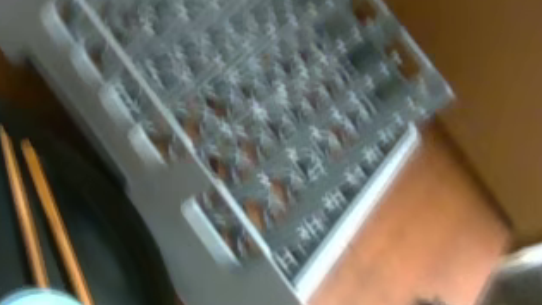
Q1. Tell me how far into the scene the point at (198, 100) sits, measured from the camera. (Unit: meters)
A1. 0.577

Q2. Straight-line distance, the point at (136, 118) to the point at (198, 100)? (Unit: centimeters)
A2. 15.0

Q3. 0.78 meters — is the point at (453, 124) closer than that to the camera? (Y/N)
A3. N.

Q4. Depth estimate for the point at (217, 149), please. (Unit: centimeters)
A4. 56.3

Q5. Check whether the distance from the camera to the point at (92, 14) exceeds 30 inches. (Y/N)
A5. N.

